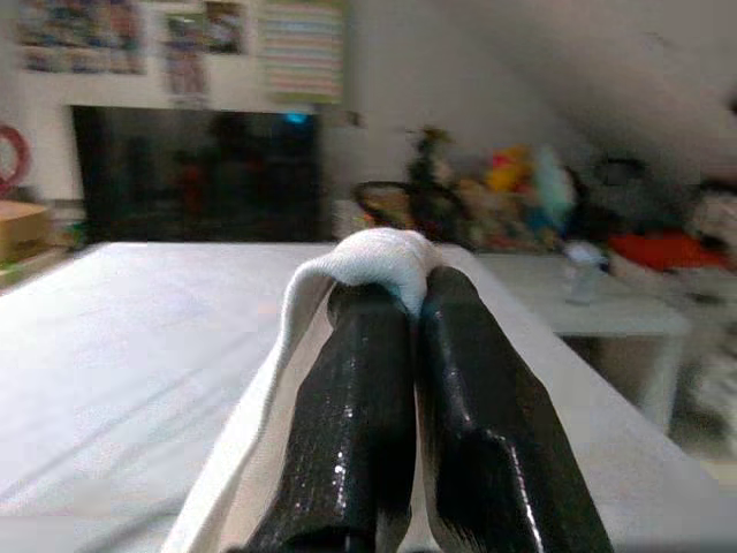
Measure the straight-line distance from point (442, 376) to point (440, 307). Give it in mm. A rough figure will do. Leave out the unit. 14
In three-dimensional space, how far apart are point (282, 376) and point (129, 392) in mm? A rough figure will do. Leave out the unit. 408
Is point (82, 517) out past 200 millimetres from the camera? Yes.
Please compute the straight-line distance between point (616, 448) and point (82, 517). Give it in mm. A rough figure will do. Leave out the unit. 400
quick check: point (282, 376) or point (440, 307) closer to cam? point (440, 307)
